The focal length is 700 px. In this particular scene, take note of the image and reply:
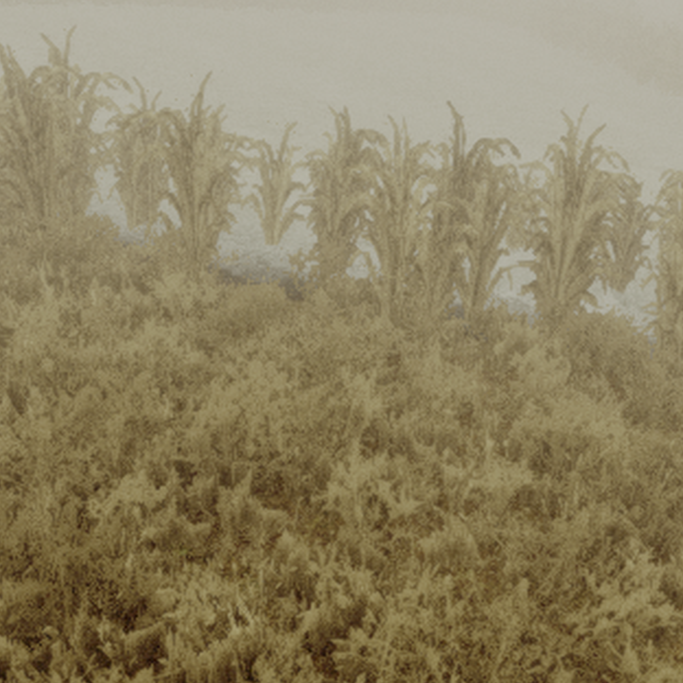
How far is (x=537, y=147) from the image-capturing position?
46.3 feet

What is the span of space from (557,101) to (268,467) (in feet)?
55.4

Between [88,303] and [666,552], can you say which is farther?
[88,303]

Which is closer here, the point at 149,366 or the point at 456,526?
the point at 456,526

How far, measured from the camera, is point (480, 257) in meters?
6.41

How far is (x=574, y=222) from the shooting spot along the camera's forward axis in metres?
5.95

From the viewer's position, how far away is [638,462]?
14.0ft

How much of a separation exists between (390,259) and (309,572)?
312 centimetres

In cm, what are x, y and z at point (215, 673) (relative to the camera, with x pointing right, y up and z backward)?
(-53, -148, -349)

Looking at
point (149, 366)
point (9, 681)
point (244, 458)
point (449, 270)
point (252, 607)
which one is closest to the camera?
point (9, 681)

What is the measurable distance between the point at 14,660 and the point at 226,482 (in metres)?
1.49

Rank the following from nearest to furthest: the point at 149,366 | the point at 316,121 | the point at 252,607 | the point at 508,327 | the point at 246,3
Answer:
the point at 252,607 < the point at 149,366 < the point at 508,327 < the point at 316,121 < the point at 246,3

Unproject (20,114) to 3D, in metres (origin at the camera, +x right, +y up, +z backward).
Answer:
(-2.77, 2.04, -6.51)

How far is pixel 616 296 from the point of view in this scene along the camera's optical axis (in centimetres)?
751

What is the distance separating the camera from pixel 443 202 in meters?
5.90

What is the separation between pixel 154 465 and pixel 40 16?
77.8ft

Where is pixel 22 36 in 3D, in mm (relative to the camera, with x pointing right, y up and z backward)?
(-8732, 8648, -20418)

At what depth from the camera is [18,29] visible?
21.2 meters

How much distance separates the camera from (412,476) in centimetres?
447

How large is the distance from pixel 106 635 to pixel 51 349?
7.19ft

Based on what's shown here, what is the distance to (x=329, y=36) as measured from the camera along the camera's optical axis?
2592cm

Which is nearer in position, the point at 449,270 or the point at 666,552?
the point at 666,552

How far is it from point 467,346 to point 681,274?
1983 millimetres
